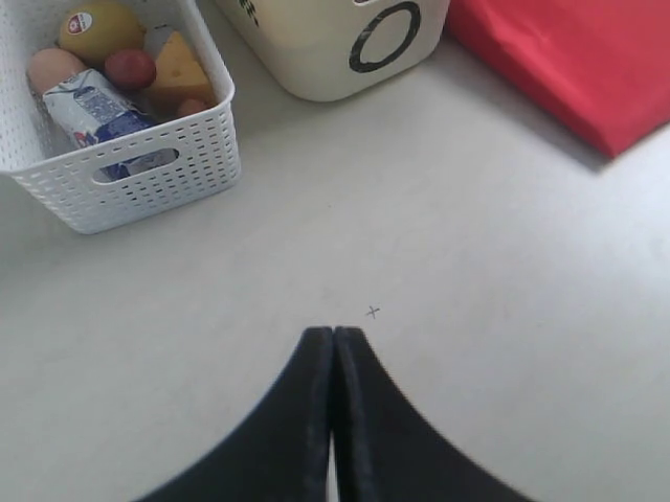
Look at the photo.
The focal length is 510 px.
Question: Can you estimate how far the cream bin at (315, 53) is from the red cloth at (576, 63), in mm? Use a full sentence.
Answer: Measured in 3D, the distance from the red cloth at (576, 63) to the cream bin at (315, 53) is 223mm.

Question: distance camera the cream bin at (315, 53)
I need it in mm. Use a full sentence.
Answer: The distance from the camera to the cream bin at (315, 53) is 377mm.

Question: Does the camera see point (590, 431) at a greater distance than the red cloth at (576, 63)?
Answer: no

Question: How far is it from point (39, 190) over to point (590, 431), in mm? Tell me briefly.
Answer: From point (39, 190) to point (590, 431) it is 350mm.

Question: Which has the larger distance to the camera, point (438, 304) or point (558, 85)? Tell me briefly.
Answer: For point (438, 304) versus point (558, 85), the deeper object is point (558, 85).

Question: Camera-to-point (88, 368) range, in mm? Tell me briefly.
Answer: The estimated depth of point (88, 368) from the camera is 318mm.

